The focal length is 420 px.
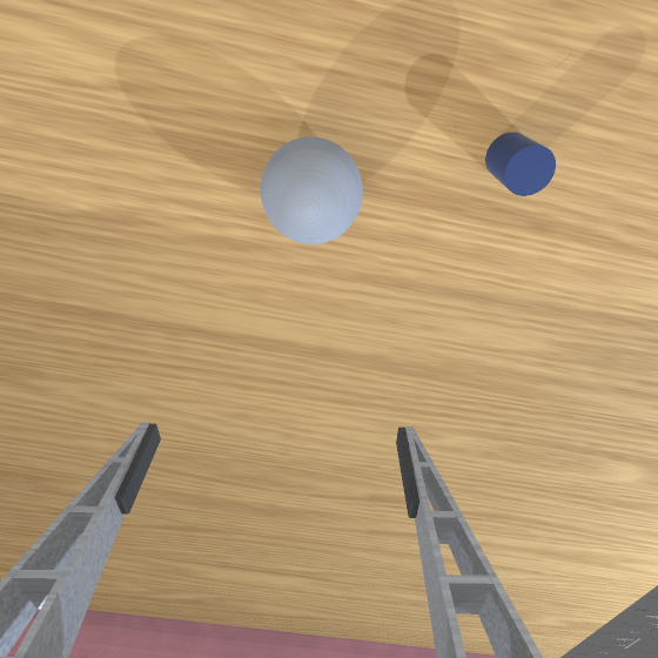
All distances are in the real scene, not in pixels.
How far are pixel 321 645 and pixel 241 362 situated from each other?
0.629 metres

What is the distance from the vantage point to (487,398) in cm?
42.3

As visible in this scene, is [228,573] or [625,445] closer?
[625,445]

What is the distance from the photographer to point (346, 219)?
26.4cm

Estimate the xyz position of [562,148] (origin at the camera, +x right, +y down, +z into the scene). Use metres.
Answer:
(0.160, -0.123, 0.290)

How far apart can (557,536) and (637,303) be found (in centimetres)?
35.9

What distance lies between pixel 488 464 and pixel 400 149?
0.359 meters

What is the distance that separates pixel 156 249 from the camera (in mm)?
340

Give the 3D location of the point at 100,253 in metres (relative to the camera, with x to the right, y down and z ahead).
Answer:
(-0.185, -0.061, 0.343)

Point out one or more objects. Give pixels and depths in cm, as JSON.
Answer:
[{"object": "ball", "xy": [311, 190], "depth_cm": 24.6}, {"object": "cylinder", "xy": [521, 163], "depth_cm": 25.6}]

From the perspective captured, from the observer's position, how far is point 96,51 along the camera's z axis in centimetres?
26.5

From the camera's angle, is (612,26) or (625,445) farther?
(625,445)

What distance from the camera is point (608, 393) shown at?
41.5cm

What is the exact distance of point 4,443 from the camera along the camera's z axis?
0.481 m

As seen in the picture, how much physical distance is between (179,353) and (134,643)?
1.975 ft

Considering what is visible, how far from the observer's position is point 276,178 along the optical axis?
0.825 ft

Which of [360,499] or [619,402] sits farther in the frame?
[360,499]

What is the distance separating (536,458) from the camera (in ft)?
1.549
